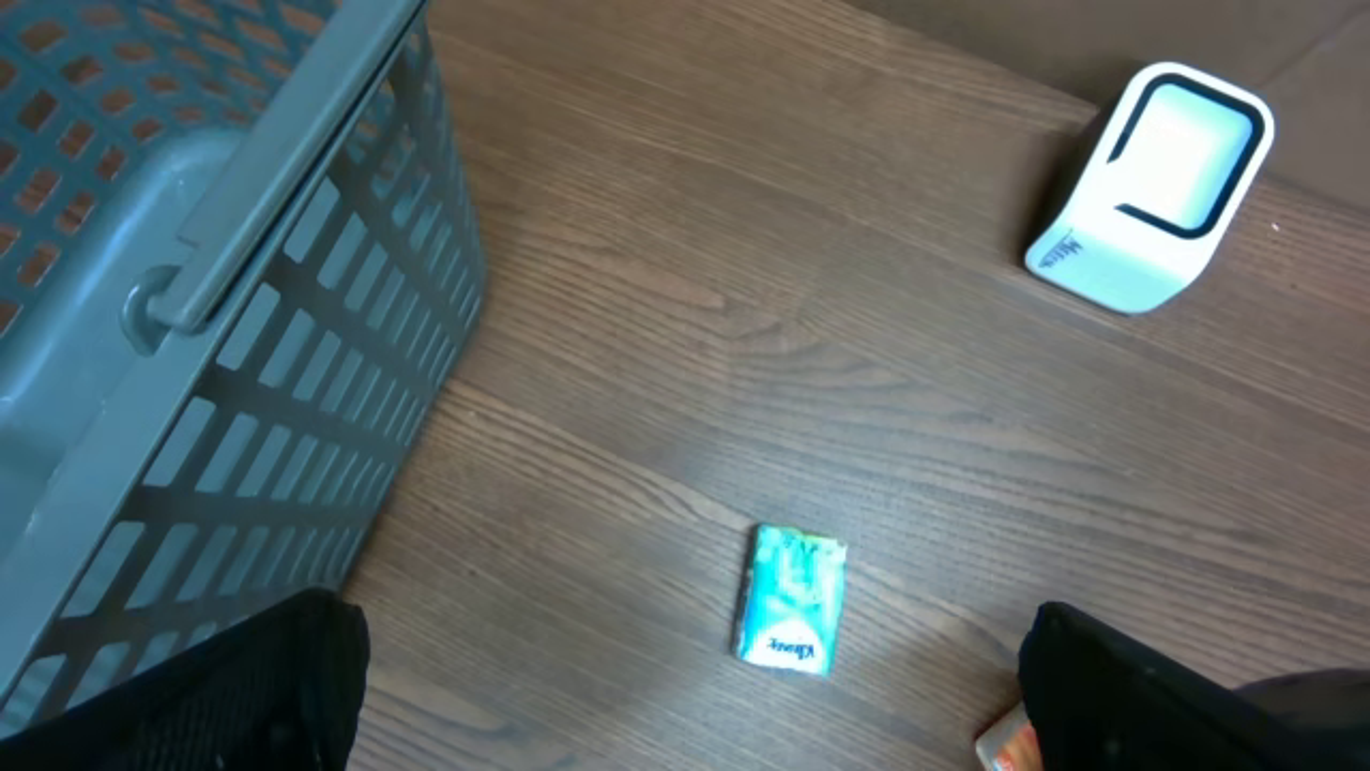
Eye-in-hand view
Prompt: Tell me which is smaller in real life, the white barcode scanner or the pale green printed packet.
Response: the pale green printed packet

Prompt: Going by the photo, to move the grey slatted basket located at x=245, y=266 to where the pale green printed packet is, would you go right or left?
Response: right

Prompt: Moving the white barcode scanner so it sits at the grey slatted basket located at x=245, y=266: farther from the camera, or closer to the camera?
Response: closer

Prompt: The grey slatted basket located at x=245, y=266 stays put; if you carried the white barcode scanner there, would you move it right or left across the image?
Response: left

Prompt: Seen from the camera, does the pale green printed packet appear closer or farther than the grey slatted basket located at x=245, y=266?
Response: farther

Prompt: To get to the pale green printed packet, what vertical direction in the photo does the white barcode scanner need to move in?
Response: down

